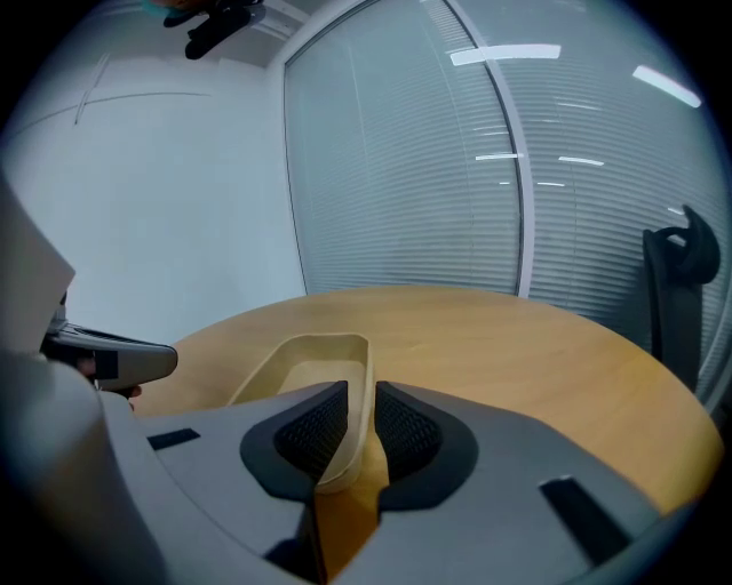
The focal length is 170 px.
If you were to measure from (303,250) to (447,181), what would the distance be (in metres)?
0.721

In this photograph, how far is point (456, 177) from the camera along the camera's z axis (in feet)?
1.327

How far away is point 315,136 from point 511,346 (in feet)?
3.198

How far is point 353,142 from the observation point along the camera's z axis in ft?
1.720

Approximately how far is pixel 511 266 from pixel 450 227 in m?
0.210

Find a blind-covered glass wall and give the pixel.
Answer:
(480, 173)

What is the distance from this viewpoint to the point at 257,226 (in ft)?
2.497

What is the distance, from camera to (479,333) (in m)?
0.225

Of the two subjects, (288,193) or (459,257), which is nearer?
(459,257)

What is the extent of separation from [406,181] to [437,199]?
117 millimetres

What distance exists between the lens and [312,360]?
0.183 metres

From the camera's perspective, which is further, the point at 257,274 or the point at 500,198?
the point at 257,274

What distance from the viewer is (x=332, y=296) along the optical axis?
499 mm

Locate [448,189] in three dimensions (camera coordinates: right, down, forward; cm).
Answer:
(23.9, -30.4, 42.8)

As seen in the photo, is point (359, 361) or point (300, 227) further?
point (300, 227)

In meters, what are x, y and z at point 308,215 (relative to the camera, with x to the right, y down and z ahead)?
(-0.278, -0.378, 0.766)

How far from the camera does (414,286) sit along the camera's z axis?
0.506m

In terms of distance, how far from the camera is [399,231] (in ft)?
1.820
